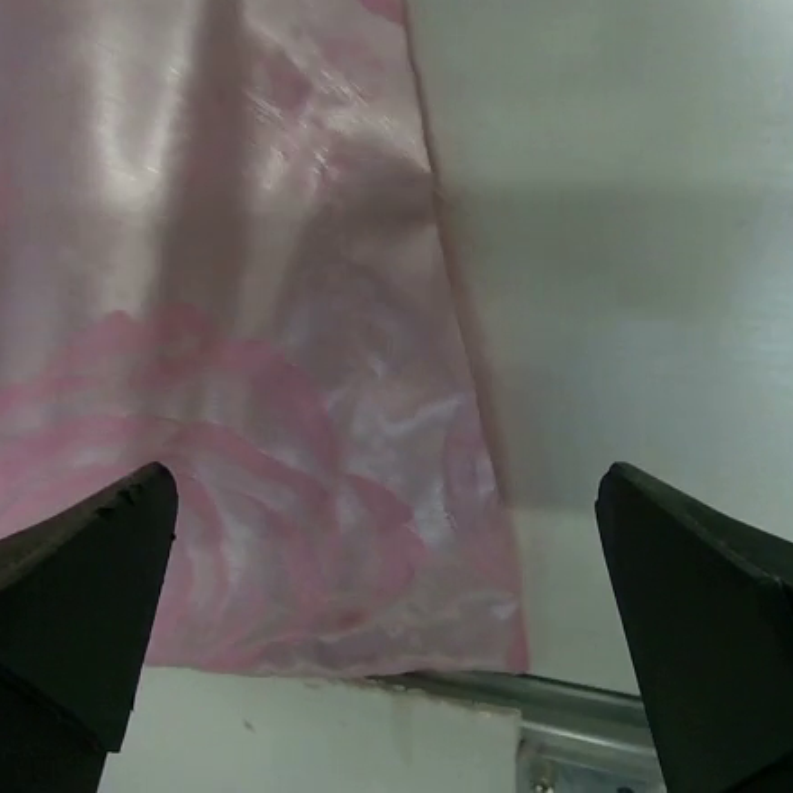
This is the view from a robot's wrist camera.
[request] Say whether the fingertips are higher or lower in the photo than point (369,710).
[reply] Higher
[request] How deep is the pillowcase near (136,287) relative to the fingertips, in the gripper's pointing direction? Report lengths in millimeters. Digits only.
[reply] 40
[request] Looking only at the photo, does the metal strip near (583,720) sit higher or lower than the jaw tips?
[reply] Lower
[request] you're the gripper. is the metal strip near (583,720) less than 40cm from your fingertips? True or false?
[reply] True
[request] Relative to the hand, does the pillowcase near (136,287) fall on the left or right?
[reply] left
